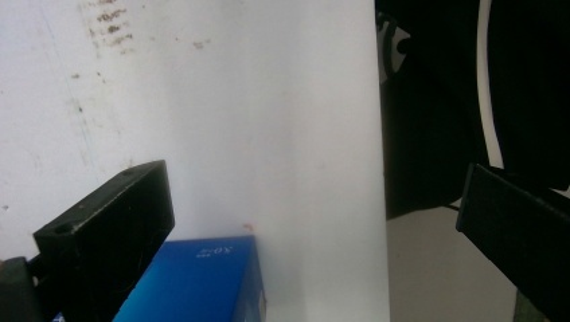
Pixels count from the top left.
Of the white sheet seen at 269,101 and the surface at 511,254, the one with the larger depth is the white sheet seen at 269,101.
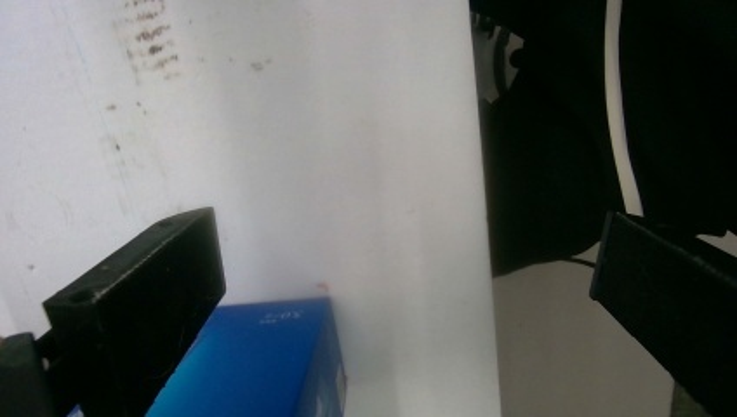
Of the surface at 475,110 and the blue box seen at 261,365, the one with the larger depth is the surface at 475,110.
